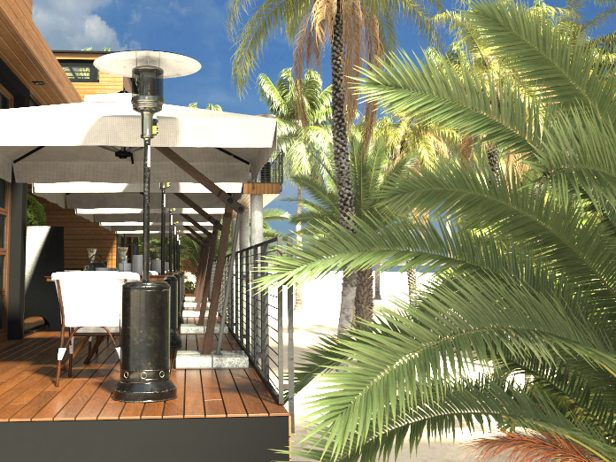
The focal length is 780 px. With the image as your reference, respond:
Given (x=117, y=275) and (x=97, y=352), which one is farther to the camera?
(x=97, y=352)

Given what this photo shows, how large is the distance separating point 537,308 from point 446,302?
54cm

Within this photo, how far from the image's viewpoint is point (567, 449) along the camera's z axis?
16.4ft

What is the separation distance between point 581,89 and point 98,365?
4272 millimetres

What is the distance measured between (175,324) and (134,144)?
314 centimetres

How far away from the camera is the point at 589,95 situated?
4841 millimetres

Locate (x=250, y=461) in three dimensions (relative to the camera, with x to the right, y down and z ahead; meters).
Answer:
(-0.32, 1.27, 4.39)

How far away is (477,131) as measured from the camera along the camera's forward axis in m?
4.07

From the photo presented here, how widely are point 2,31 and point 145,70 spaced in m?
2.78

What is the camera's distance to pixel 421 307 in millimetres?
6585

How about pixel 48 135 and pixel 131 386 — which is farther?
pixel 48 135

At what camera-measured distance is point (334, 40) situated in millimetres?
20249

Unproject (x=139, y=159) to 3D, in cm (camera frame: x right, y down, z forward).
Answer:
(-169, -71, 774)

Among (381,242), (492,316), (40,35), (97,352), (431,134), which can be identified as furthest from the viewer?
(431,134)

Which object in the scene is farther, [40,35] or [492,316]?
[40,35]

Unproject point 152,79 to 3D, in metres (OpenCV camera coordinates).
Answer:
(-1.00, -0.97, 4.94)

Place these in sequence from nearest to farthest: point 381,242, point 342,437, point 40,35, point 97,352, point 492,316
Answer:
point 342,437
point 492,316
point 381,242
point 97,352
point 40,35

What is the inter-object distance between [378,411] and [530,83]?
2.74m

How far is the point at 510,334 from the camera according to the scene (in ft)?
11.2

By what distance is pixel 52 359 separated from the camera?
22.8ft

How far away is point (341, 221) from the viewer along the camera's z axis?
2018 centimetres

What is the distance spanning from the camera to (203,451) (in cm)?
435

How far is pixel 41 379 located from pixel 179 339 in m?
2.50
